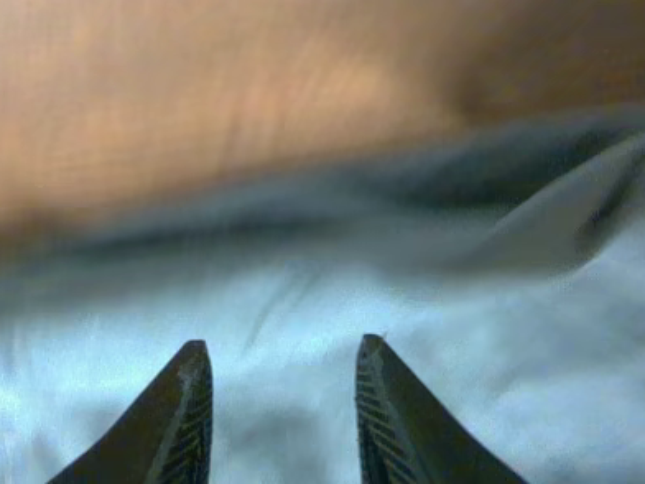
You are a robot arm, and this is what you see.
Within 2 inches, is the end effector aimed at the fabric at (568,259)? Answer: Nope
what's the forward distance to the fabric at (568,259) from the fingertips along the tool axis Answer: Around 8.4 centimeters to go.
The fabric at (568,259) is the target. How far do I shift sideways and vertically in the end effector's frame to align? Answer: It's 9.8 centimeters right and 2.8 centimeters down in the gripper's frame.
